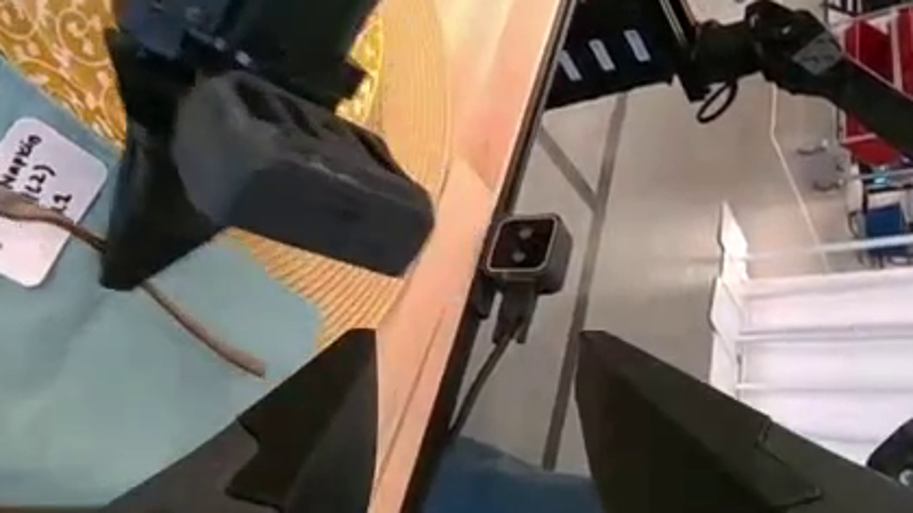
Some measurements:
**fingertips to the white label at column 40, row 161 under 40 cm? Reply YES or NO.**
YES.

